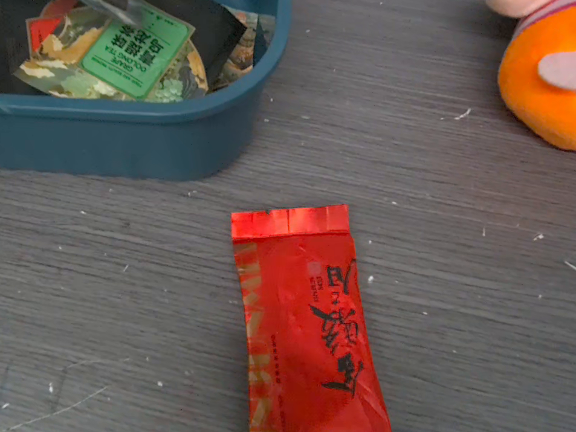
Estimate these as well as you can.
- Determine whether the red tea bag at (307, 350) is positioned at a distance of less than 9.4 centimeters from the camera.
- No.
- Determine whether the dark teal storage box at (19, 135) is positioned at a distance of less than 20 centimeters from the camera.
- Yes.
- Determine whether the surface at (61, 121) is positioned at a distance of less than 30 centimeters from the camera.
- Yes.
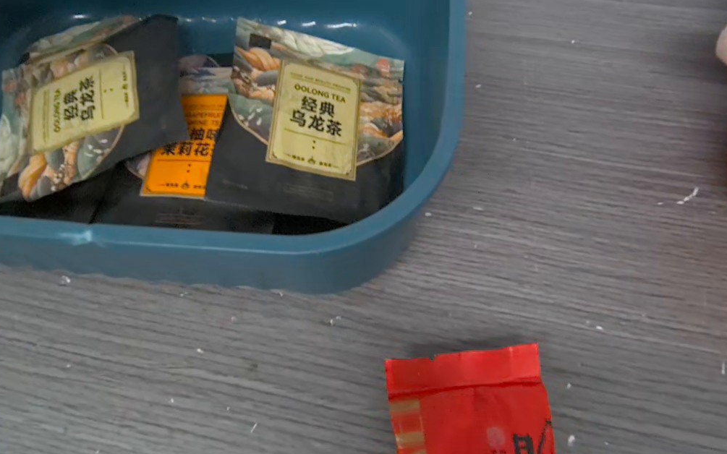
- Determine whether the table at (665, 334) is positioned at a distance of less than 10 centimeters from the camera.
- No.
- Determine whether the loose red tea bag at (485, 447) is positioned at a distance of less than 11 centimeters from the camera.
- No.
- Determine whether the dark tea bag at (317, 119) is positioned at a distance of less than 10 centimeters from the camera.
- No.
